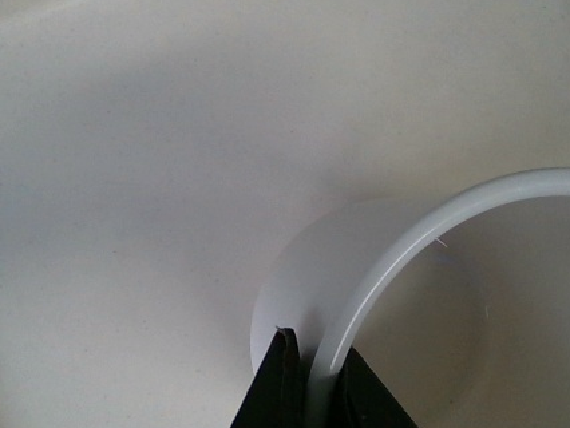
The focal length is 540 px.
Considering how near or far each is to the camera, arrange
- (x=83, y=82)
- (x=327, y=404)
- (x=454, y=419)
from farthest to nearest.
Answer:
(x=83, y=82) > (x=454, y=419) > (x=327, y=404)

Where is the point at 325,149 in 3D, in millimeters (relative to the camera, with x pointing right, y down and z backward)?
(15, -25, -207)

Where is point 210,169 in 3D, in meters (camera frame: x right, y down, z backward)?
(-0.028, -0.017, -0.198)

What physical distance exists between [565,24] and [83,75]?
198 millimetres

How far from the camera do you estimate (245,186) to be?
0.200 m

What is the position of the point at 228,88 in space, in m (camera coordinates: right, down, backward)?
(-0.022, -0.047, -0.204)

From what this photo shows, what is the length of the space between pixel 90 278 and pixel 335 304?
125mm

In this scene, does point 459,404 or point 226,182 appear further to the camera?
point 226,182

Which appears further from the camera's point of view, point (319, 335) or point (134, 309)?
point (134, 309)

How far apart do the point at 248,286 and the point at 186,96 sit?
7.5cm

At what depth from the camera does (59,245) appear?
18.6 cm

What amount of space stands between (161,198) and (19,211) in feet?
0.165

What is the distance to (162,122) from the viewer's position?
198 mm

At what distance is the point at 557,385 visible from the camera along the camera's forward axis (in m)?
0.144

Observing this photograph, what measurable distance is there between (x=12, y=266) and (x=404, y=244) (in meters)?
0.153

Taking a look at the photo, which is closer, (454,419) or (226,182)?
(454,419)

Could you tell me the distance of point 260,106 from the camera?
205mm

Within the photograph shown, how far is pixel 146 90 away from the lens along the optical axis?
0.198 metres

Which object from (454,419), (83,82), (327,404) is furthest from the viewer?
(83,82)

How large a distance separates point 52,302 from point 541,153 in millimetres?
198

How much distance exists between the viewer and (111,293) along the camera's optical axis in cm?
18.6

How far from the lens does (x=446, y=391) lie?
0.585ft

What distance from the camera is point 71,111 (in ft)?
0.632
